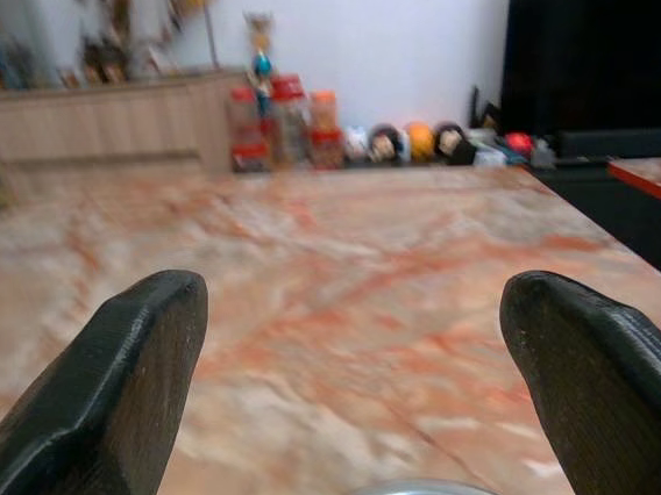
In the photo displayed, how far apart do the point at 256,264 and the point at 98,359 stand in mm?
463

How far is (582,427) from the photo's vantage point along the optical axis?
7.5 cm

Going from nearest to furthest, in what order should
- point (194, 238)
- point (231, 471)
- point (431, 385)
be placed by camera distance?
point (231, 471), point (431, 385), point (194, 238)

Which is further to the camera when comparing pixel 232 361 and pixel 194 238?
pixel 194 238

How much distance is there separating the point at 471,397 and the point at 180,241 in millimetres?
418

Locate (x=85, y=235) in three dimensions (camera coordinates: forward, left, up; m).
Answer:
(0.656, 0.345, 0.017)

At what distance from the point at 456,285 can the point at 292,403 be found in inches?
8.44

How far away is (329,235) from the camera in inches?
23.21

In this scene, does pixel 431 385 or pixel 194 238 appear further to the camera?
pixel 194 238

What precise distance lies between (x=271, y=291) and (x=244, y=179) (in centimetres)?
48.5

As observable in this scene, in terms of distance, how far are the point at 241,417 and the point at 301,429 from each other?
0.042 metres

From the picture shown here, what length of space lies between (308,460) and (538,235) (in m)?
0.409

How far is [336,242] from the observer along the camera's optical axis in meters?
0.568

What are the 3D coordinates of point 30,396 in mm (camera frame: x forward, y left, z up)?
(58, 37, -19)

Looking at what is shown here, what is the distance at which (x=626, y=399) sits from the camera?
0.064 m

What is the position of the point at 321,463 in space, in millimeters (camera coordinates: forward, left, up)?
(267, 5, -124)

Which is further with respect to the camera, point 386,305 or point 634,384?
point 386,305

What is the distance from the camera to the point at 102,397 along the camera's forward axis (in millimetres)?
57

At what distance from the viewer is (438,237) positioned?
569mm

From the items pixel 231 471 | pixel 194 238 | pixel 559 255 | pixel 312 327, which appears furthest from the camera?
pixel 194 238

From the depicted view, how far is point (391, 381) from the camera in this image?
0.331 metres

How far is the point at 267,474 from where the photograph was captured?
262 mm

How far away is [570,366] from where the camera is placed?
7.7 cm
